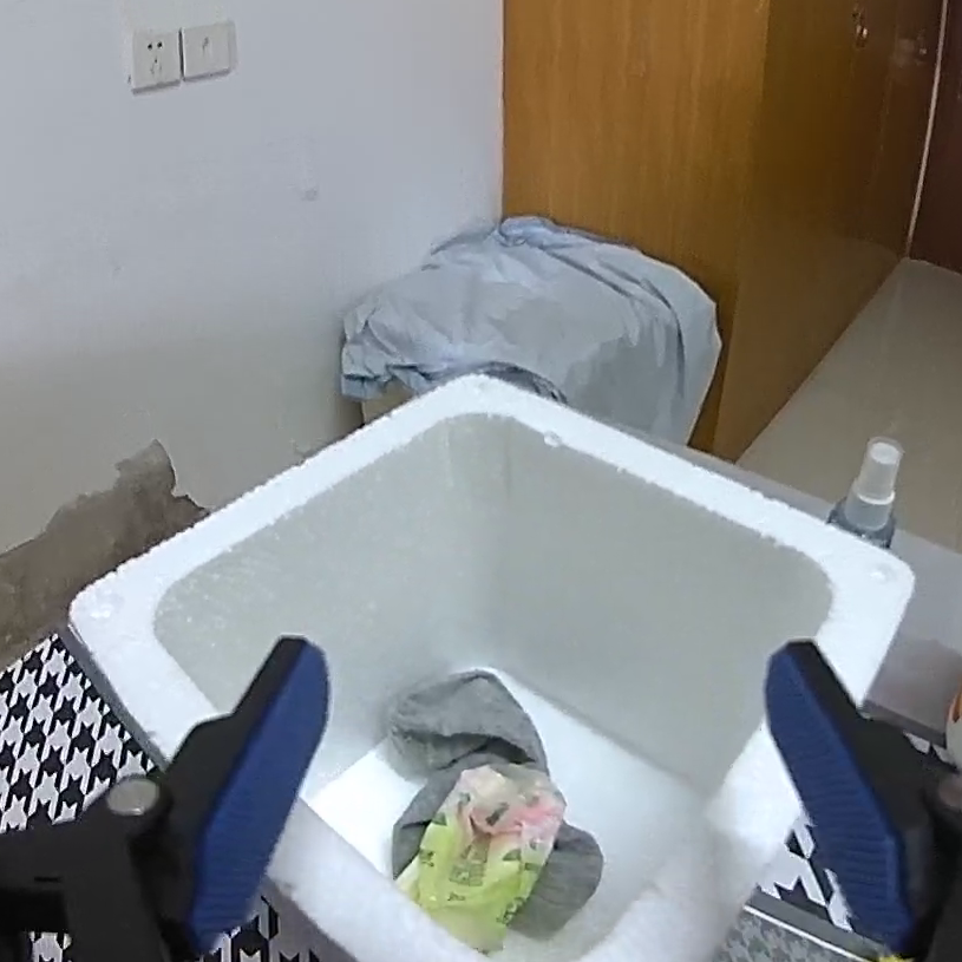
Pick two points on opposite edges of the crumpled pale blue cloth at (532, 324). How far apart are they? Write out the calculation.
Real size ≈ 72.0 cm
Edge pixels: (348, 309), (721, 341)
Size in the image = √((721 − 348)² + (341 − 309)²) = 374 px
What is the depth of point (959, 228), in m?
3.08
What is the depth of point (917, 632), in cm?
37.6
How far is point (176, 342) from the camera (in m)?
1.06
